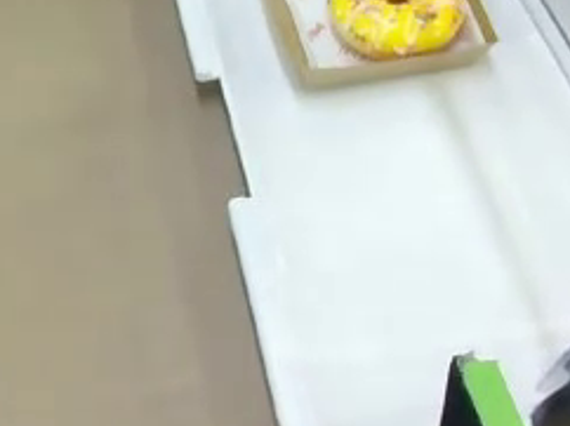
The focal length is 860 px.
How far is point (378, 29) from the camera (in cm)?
56.7
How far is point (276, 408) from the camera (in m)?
0.430
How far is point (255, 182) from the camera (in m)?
0.527
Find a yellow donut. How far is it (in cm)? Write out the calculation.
Pixel: (394, 10)
Opposite edges: (330, 5), (462, 5)
Size in the image = 462 − 330 = 132 px
Physical size ≈ 9.3 cm
Depth = focal length × physical size / size in the image = 860 × 9.3 / 132 = 60.6 cm
